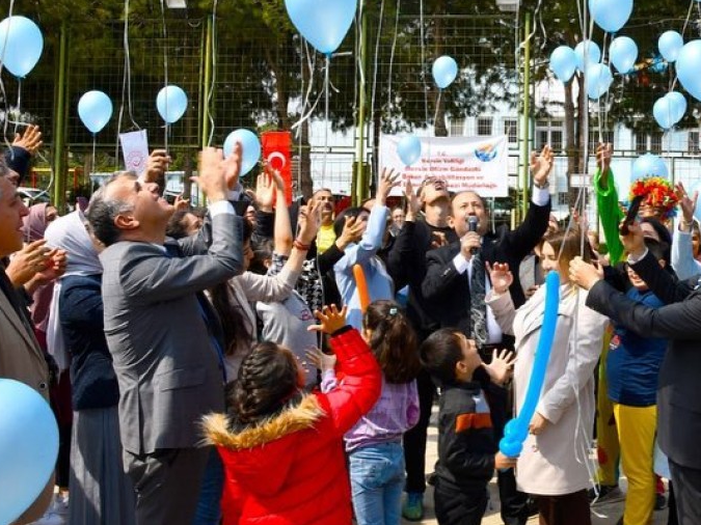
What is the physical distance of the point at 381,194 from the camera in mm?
5057

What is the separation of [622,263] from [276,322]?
1.66 meters

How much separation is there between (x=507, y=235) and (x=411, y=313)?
787mm

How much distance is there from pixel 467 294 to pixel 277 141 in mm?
5693

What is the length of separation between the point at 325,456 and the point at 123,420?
2.26 ft

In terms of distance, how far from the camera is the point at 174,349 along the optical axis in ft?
11.6

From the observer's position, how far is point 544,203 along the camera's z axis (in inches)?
192

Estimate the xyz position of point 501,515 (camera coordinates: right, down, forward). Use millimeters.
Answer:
(840, 1399, 5629)

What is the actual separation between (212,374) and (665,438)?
1.69 m

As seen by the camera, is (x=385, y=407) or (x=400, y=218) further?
(x=400, y=218)

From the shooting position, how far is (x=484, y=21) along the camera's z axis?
1246 cm

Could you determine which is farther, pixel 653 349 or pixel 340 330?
pixel 653 349

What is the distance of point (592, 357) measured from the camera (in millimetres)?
4430

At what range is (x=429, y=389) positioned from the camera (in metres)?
5.90

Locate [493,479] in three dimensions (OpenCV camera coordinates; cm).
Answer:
(89, 135, 629)

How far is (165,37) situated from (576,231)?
991 cm

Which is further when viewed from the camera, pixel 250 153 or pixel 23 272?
pixel 250 153

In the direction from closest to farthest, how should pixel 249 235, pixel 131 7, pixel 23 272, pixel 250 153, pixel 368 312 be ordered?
pixel 23 272
pixel 368 312
pixel 249 235
pixel 250 153
pixel 131 7

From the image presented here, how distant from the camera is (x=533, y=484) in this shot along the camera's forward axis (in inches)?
173

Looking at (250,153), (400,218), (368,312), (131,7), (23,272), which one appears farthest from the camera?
(131,7)

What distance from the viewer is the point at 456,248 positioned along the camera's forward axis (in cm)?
575

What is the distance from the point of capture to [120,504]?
427 cm

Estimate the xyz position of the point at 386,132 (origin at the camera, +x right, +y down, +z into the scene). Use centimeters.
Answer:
(49, -175, 1346)
